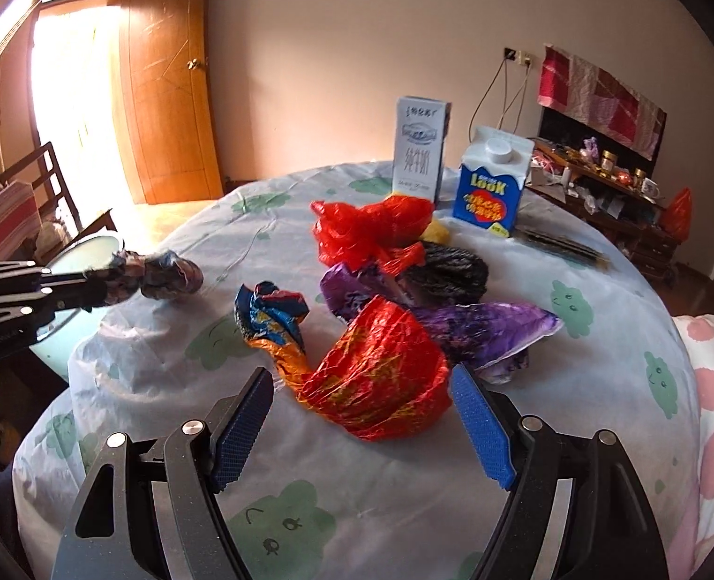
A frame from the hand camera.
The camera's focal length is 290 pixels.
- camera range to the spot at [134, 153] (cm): 152
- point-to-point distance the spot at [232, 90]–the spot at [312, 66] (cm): 53
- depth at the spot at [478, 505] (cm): 10
